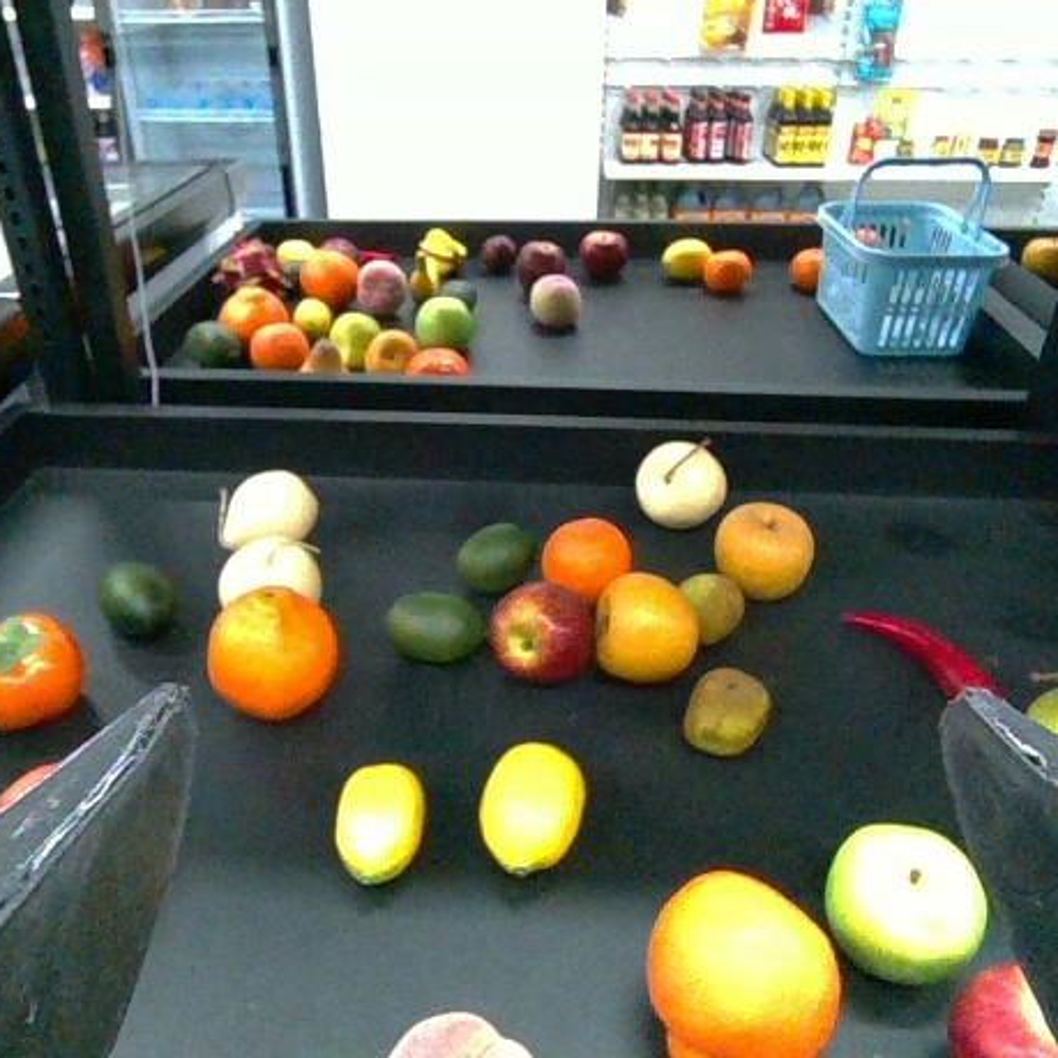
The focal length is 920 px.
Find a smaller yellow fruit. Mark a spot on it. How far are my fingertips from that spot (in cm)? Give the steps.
Where the fingertips would meet: pixel (558, 721), depth ~ 10.0 cm
Smaller yellow fruit: pixel (383, 819), depth ~ 57.3 cm
Forward = object depth - fingertip depth = 57.3 - 10.0 = 47.3 cm
Right of the fingertips ~ -7.2 cm
Down from the fingertips ~ 16.8 cm
Distance = sqrt(forward**2 + right**2 + down**2) = sqrt(47.3**2 + (-7.2)**2 + 16.8**2) = 50.7 cm
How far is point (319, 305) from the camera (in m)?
1.47
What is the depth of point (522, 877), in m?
0.58
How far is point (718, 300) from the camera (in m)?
1.64
